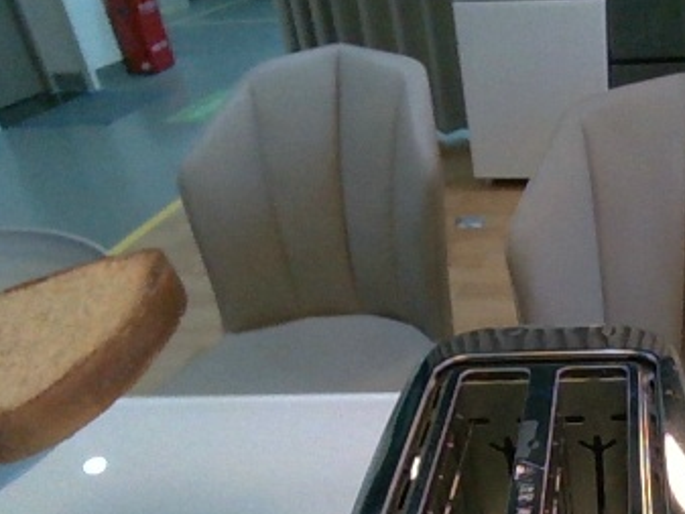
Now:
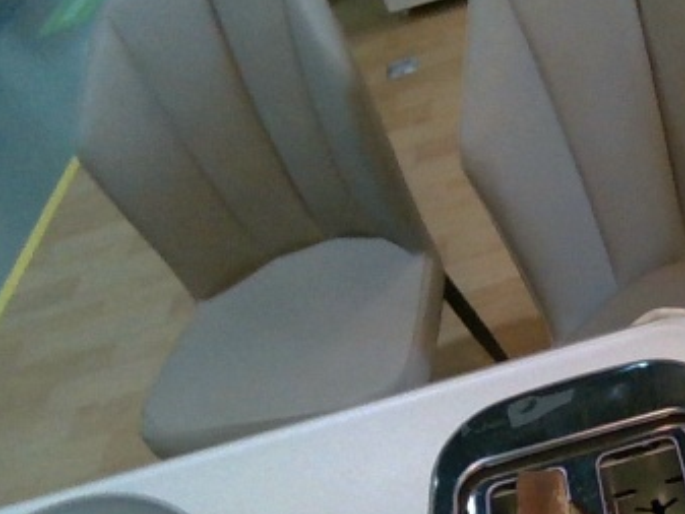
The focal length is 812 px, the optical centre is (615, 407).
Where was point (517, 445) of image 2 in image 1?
[496, 351]
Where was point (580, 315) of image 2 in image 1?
hidden
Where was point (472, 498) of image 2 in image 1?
[447, 378]
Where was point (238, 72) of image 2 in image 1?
[338, 152]
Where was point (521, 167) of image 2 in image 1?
[554, 267]
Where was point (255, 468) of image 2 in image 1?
[245, 426]
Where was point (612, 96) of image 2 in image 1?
[647, 234]
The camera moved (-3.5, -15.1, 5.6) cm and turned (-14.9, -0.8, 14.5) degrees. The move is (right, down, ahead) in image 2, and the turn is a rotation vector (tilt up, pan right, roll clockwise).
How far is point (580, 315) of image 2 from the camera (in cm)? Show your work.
Match in image 1: hidden, so can't triangulate
Depth ≈ 106.2 cm
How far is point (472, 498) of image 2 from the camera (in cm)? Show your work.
Match in image 1: (447, 378)
Lens distortion: small
Corrected for the turn = (447, 378) rotated by (14.9, 0.8, -14.5) degrees = (423, 207)
Shift in y = 207 - 498 = -291 px
Pixels from centre = 207 - 407 = -200 px
Depth = (focal length × move down - pixels from centre × move ahead) / shift = (812 × (-15.1) - (-200) × 5.6) / (-291) = (-12261.2 - (-1120)) / (-291) = -11141.2 / (-291) = 38.3 cm
